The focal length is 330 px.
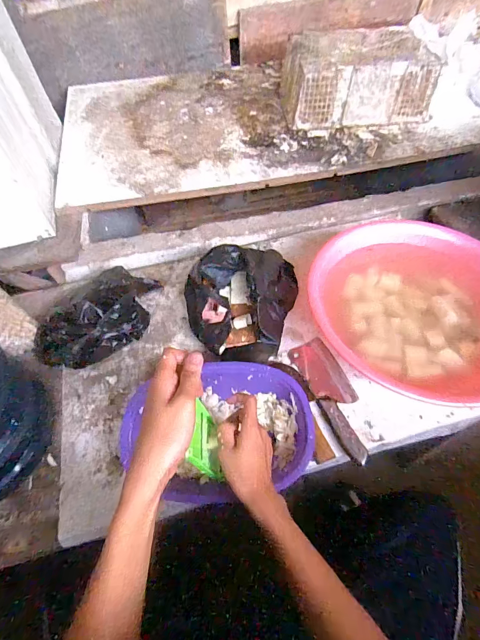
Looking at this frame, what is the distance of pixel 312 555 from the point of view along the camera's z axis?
40.4 centimetres

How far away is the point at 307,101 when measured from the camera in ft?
3.403

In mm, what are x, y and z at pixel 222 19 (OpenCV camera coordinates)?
(-66, -1129, 1257)

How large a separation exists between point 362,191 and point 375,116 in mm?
290

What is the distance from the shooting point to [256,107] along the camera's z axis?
1175mm

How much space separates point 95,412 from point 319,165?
883 millimetres

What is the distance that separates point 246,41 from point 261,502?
161.0cm

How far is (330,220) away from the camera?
894mm

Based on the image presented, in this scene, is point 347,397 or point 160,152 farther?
point 160,152

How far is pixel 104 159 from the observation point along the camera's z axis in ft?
3.313

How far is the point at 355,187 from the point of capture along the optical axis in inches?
39.46

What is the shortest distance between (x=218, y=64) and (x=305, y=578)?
1675mm

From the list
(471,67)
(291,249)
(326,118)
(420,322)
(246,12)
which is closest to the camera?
(420,322)

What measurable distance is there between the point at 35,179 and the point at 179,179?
361 mm

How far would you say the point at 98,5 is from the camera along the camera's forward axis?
3.776 ft

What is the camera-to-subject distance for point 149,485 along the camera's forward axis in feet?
0.991

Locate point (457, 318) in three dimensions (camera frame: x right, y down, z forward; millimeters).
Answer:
(430, -3, 661)

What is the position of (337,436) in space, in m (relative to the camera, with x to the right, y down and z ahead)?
(0.171, 0.205, 0.588)

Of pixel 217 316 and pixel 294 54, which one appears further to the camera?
pixel 294 54

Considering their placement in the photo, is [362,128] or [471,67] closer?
[362,128]

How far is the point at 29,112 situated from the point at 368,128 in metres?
1.003

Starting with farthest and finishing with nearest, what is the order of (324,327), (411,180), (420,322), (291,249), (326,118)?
(326,118) > (411,180) > (291,249) > (420,322) > (324,327)

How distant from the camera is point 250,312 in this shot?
0.694 m
